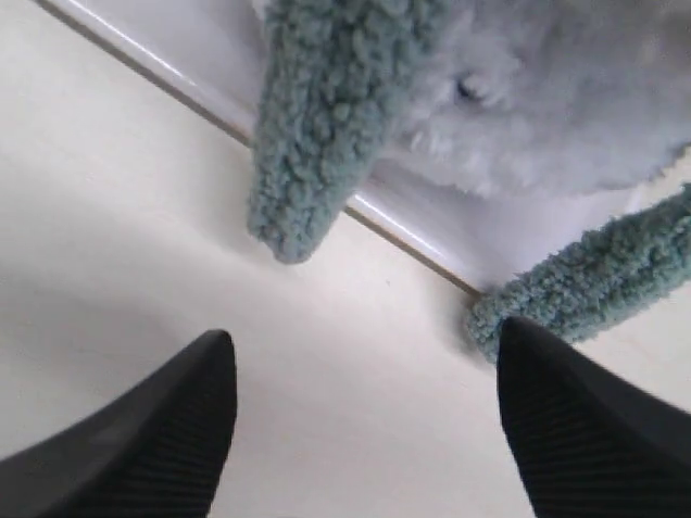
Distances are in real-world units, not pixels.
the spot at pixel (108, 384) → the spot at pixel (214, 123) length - 9.3 cm
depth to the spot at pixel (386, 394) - 22.0 cm
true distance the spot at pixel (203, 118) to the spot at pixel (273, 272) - 5.8 cm
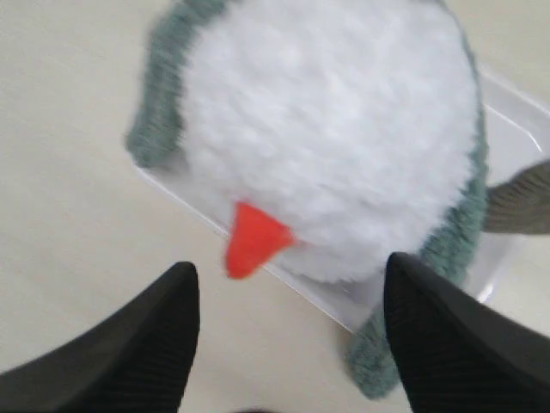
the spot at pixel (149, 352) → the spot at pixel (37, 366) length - 2.0 cm
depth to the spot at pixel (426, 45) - 12.7 cm
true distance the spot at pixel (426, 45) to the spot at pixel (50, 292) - 30.4 cm
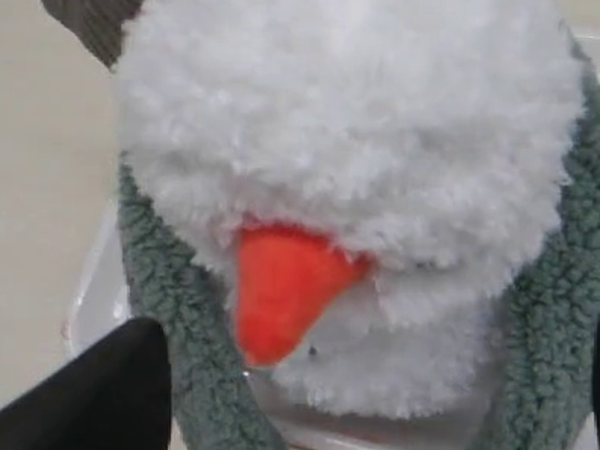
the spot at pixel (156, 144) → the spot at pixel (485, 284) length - 7.9 cm
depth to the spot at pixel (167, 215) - 16.3 cm
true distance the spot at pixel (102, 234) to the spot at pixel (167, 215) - 19.5 cm
